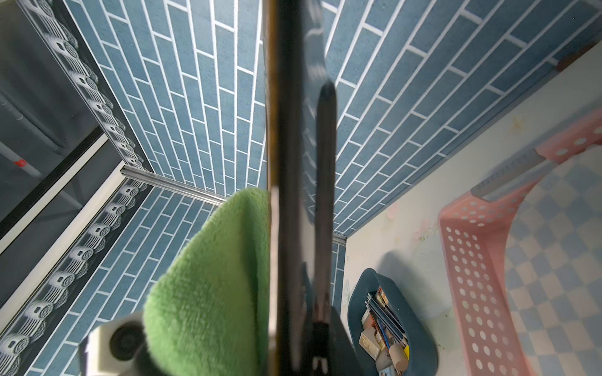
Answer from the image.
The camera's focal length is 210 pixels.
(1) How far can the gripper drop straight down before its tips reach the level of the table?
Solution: The tips are 32.4cm up.
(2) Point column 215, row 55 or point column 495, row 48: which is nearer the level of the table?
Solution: It's point column 495, row 48.
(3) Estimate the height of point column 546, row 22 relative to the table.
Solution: It's 6.7cm up.
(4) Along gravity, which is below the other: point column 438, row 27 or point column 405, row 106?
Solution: Point column 405, row 106 is lower.
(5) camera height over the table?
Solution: The camera is at 35.3cm.
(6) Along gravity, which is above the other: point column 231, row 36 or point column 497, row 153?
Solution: Point column 231, row 36 is higher.
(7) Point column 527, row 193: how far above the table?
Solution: It's 4.2cm up.
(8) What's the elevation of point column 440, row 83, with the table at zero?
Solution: It's 12.6cm up.
